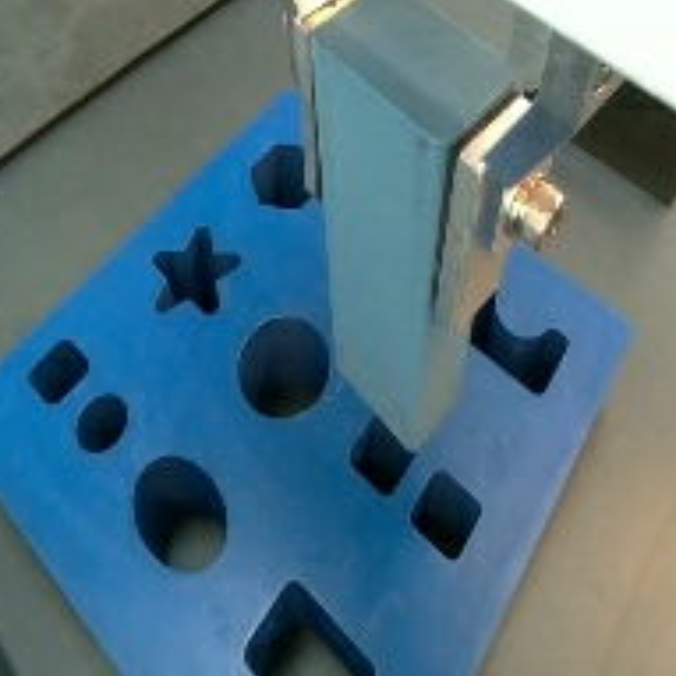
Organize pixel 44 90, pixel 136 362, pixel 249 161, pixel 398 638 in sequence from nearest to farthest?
pixel 398 638 < pixel 136 362 < pixel 249 161 < pixel 44 90

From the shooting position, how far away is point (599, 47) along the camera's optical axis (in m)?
0.074

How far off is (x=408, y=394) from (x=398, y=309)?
28mm

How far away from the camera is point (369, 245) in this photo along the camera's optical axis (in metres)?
0.144

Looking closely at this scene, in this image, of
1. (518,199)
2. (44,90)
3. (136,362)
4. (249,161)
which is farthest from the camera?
(44,90)

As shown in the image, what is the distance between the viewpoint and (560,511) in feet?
0.901

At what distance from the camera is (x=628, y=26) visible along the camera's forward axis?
0.070m

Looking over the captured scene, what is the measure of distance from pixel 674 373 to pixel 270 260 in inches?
9.14

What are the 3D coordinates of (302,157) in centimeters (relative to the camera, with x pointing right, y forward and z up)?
(-2.1, 33.2, 8.1)

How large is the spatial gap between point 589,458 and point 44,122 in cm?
40.6

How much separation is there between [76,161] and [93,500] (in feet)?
0.793

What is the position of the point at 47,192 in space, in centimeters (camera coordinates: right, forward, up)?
(-20.1, 39.0, 7.6)

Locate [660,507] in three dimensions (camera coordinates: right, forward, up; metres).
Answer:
(0.164, 0.273, -0.065)

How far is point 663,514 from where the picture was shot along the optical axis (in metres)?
0.271

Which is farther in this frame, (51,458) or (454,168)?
(51,458)

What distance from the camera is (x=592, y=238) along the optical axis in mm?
355

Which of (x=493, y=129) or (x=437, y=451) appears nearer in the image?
(x=493, y=129)

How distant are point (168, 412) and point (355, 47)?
16.9 centimetres

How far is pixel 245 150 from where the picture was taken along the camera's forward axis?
0.327m

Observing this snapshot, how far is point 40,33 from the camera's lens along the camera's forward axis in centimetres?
41.0

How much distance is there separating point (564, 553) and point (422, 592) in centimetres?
9.5

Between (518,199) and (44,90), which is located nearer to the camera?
(518,199)

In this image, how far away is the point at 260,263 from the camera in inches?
11.32
